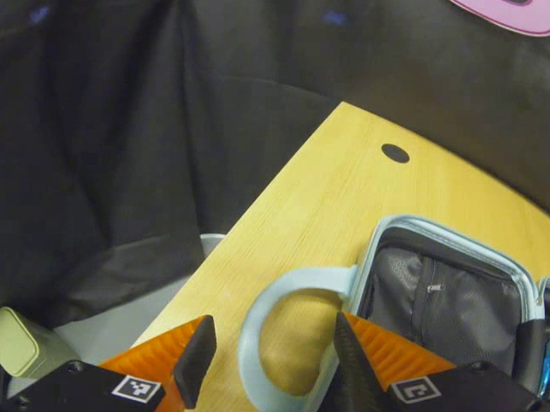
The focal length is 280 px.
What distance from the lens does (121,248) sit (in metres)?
0.53

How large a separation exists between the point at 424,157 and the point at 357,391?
1.374 feet

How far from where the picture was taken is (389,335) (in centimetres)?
11.0

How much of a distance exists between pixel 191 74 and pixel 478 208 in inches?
22.16

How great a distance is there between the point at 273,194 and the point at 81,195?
1.187 feet

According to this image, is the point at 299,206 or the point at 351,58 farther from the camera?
the point at 351,58

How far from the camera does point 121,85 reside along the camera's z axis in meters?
0.36

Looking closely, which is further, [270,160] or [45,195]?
[270,160]

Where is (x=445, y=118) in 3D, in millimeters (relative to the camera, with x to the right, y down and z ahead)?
(301, -176, 394)

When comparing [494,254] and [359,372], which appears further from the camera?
[494,254]

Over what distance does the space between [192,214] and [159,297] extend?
27.3 centimetres

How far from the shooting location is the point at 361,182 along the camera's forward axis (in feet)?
1.07

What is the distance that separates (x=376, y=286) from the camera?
0.20 m

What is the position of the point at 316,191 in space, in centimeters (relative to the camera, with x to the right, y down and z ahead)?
(4.6, -1.9, 30.4)

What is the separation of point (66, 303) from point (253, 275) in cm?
54.3

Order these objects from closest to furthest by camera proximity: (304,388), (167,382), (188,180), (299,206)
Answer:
(167,382)
(304,388)
(299,206)
(188,180)

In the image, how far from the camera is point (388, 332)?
0.371ft

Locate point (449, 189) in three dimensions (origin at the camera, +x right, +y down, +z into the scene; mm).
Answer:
(263, -28, 353)

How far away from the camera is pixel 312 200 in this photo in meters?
0.29

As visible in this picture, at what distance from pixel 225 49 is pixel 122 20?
0.20 metres

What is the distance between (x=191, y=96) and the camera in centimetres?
47.4

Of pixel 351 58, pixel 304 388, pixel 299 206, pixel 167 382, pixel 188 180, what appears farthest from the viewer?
pixel 188 180

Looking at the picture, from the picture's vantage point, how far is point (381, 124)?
442 mm
